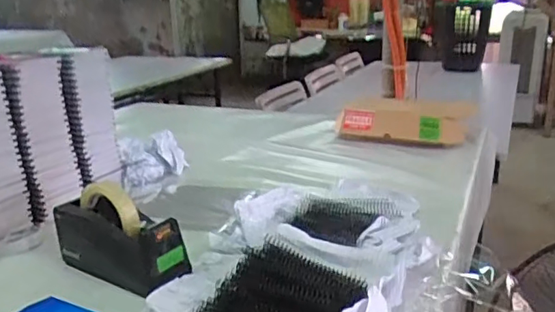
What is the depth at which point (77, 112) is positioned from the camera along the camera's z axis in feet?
3.054

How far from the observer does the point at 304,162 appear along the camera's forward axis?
3.618 ft

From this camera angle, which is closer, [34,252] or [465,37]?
[34,252]

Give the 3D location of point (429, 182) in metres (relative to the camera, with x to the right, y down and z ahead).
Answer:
(0.294, 0.051, 0.978)

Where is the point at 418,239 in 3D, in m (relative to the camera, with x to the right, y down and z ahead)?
(0.195, 0.115, 0.702)

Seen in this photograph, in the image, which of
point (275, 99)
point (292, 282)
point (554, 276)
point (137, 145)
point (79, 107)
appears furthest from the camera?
point (275, 99)

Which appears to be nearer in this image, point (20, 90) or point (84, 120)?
point (20, 90)

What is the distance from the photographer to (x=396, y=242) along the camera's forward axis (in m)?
0.681

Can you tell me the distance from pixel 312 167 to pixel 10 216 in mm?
545

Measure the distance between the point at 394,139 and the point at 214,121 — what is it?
58.2cm

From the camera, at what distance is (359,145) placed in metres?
1.181

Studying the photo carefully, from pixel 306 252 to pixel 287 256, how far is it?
0.048m

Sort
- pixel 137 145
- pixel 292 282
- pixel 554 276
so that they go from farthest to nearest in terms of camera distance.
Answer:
pixel 137 145 > pixel 554 276 > pixel 292 282

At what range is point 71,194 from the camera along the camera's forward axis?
3.032 feet

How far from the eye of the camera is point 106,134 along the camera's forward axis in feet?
3.281

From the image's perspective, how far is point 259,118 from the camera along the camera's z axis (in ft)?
4.842

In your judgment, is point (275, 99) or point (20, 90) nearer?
point (20, 90)

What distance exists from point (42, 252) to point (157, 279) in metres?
0.206

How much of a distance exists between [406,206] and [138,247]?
17.12 inches

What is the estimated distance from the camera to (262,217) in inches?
32.10

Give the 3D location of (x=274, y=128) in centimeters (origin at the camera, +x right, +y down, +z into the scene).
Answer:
(-0.6, -7.8, 145.8)

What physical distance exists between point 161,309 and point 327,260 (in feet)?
0.712

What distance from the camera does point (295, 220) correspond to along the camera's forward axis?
0.843 metres
